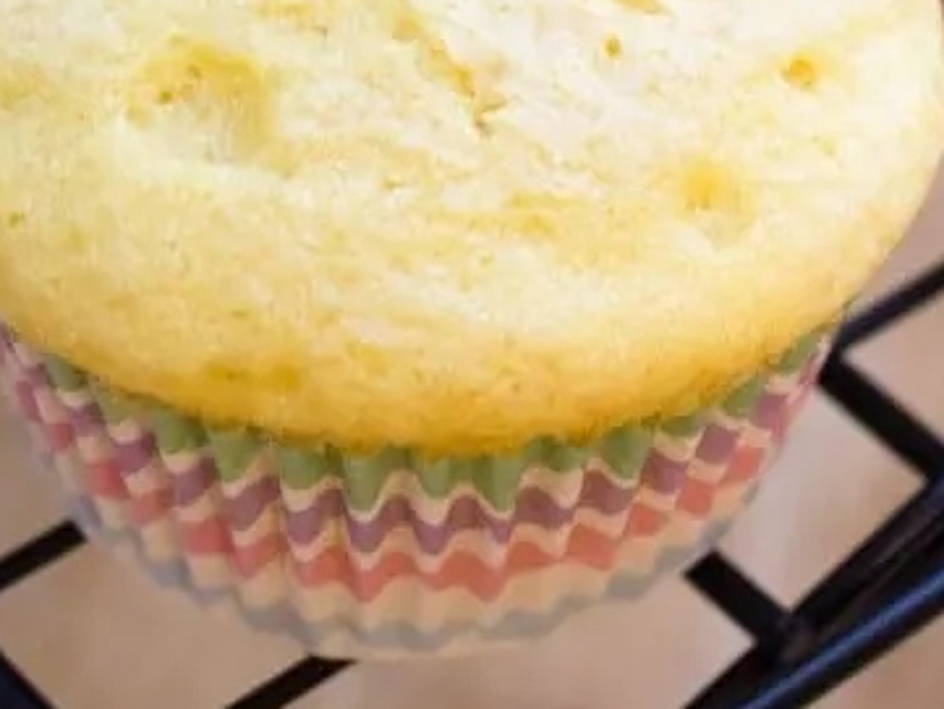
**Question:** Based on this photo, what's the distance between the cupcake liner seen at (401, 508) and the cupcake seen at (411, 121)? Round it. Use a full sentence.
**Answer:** The distance of the cupcake liner seen at (401, 508) from the cupcake seen at (411, 121) is about 1in.

